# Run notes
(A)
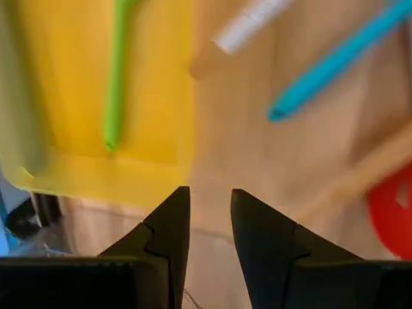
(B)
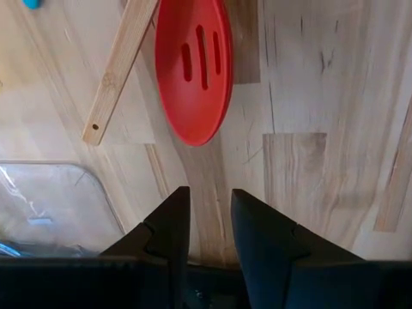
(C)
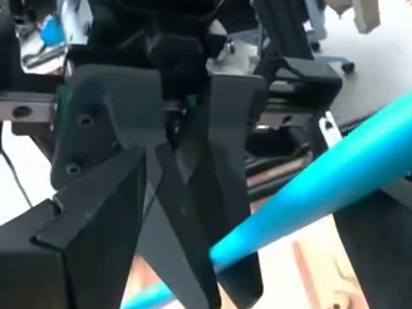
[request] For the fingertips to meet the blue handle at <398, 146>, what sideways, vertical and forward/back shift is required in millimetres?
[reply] You'd move 24 millimeters to the right, 25 millimeters up and 33 millimeters back.
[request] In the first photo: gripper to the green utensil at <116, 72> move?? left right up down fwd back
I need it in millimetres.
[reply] About 78 millimeters to the left, 41 millimeters up and 174 millimeters forward.
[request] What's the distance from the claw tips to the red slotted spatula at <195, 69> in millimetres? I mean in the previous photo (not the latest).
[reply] 96 millimeters away.
